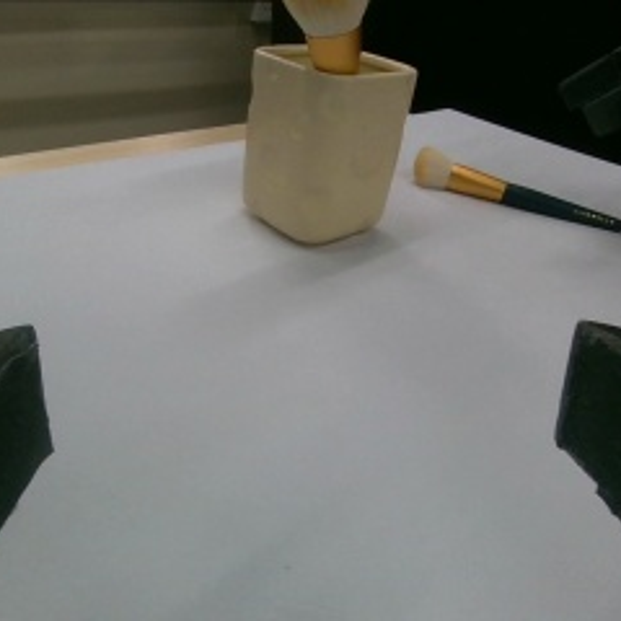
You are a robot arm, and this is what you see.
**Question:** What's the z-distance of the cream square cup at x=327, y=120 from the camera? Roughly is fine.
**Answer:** 0.32 m.

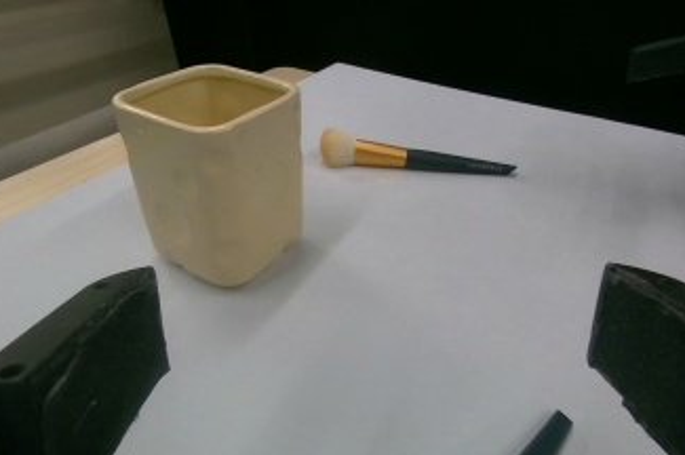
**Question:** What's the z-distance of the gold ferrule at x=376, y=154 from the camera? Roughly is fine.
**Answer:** 0.40 m.

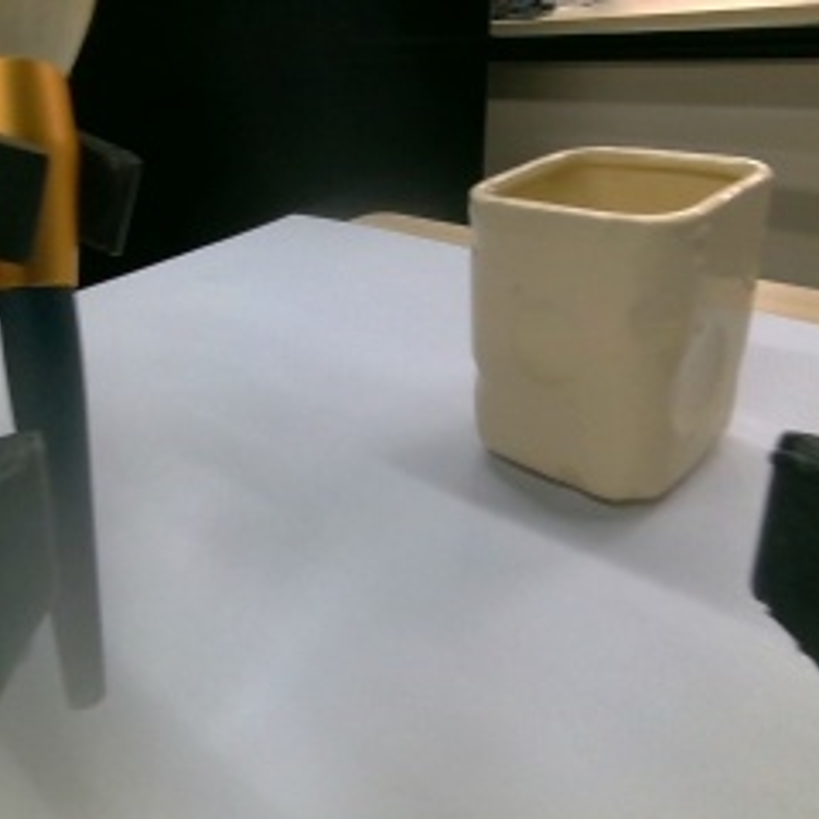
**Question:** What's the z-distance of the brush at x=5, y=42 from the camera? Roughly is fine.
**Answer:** 0.16 m.

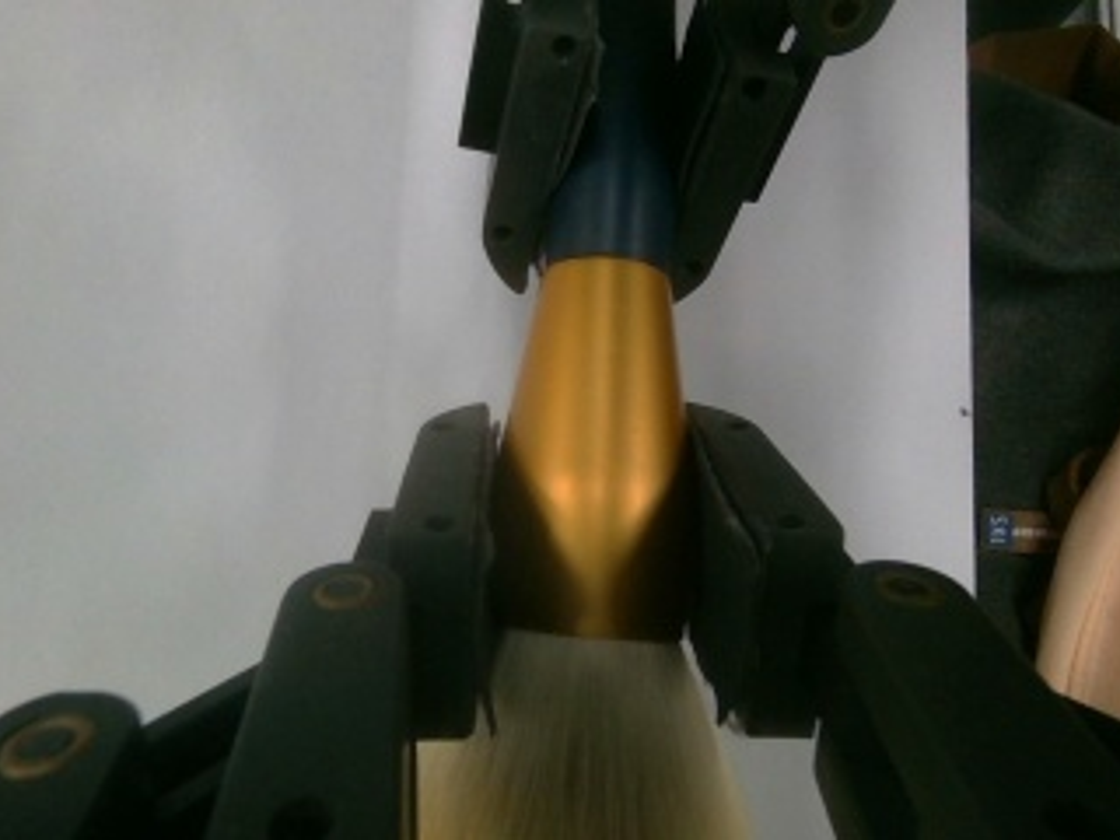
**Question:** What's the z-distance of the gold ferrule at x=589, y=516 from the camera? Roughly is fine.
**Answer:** 0.08 m.

